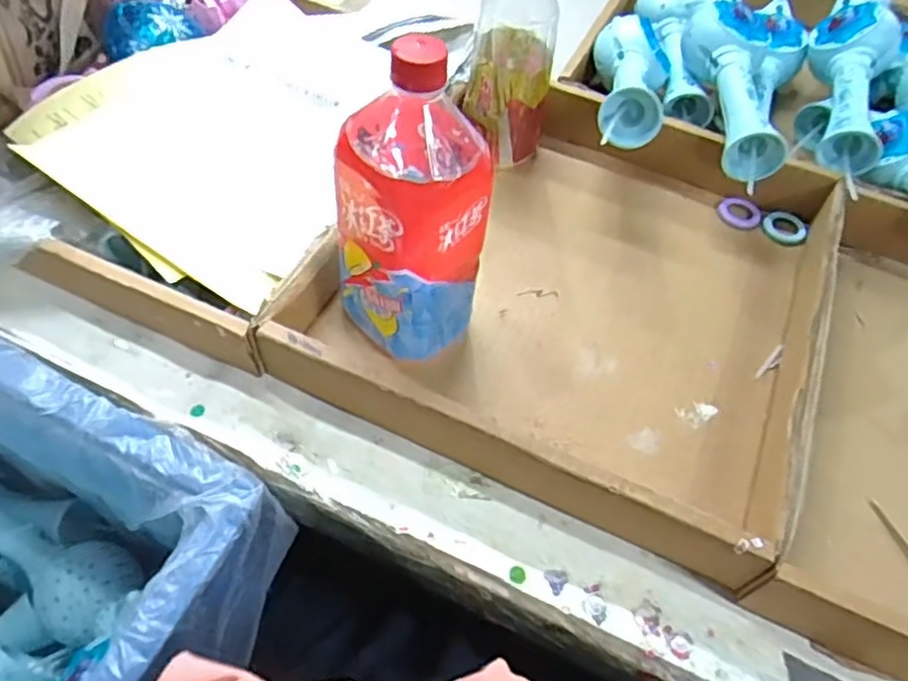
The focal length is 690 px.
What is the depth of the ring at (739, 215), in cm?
62.5
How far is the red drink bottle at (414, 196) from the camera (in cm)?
43.4
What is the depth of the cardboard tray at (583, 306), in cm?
53.6
